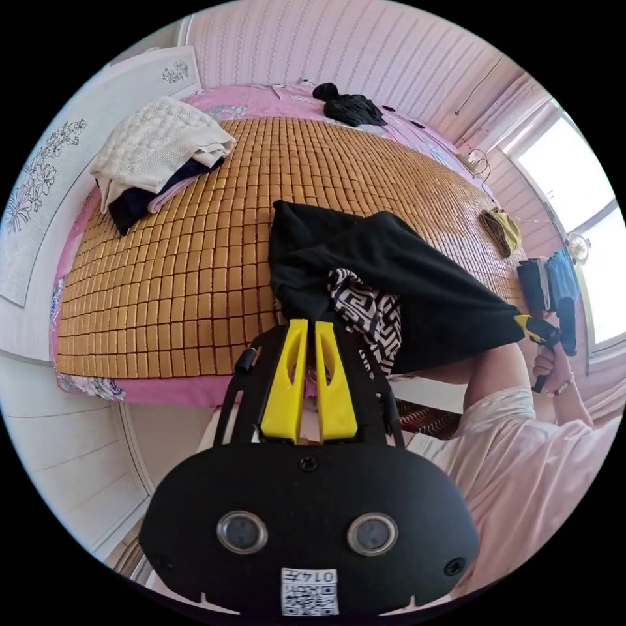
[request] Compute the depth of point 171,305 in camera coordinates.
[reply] The camera is 23.2 cm from point 171,305.
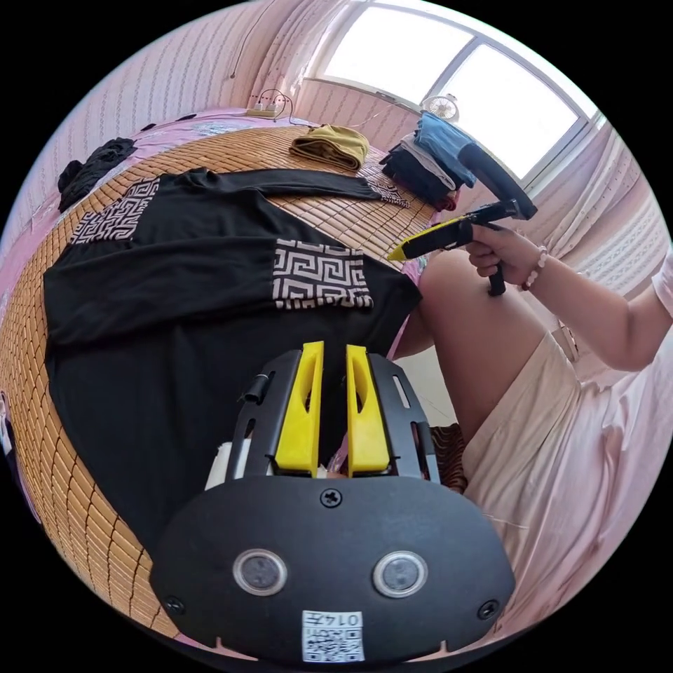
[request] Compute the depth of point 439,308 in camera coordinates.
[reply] The camera is 32.8 cm from point 439,308.
